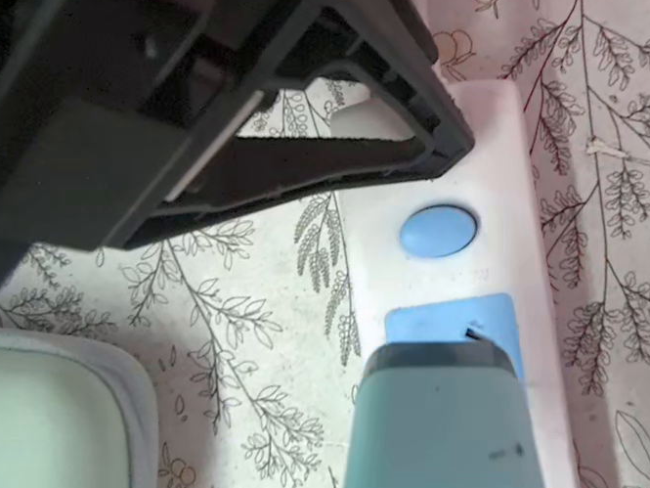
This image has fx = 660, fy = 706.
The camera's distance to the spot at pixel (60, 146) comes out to 9 centimeters.
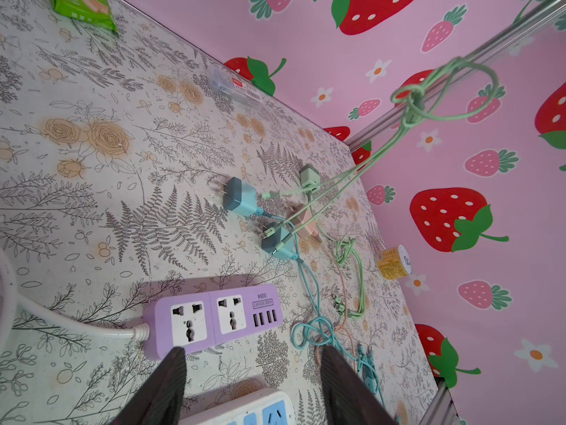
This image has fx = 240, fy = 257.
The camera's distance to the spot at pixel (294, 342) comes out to 33 centimeters.
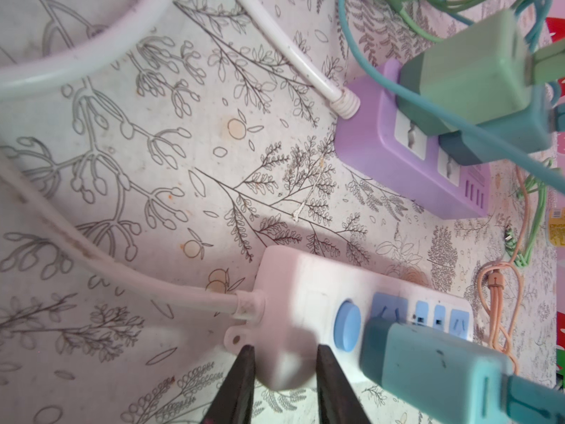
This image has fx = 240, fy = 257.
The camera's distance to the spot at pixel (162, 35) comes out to 10 centimeters.
